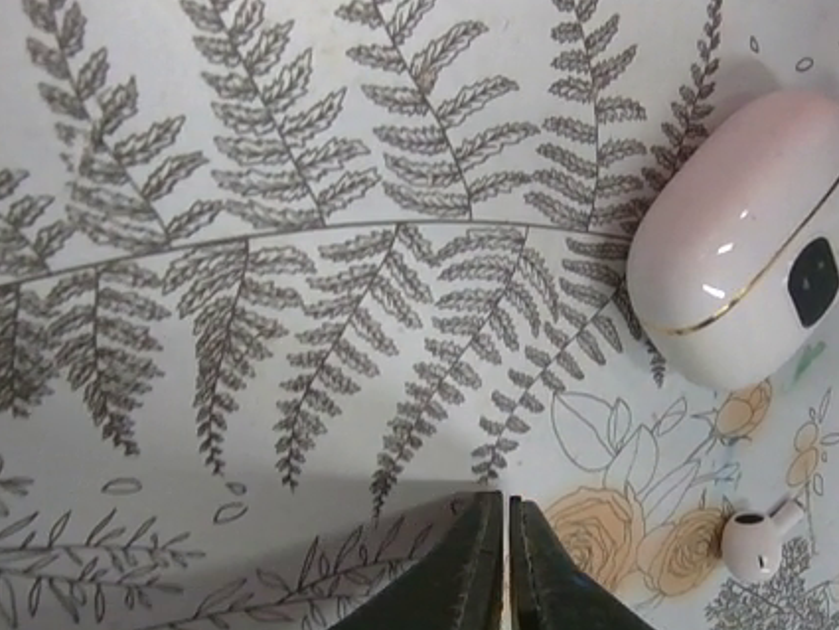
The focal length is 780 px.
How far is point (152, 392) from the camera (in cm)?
10.8
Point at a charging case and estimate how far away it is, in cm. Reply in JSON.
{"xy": [753, 241], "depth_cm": 13.1}
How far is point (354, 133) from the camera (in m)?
0.11
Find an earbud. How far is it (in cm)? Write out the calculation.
Pixel: (753, 534)
Opposite edges: (726, 522), (780, 546)
Apparent size = √((780 - 726)² + (546 - 522)²) = 59 px
Physical size ≈ 1.5 cm
Distance from the camera = focal length · physical size / apparent size = 780 · 1.5 / 59 = 19.8 cm
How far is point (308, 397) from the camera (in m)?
0.12
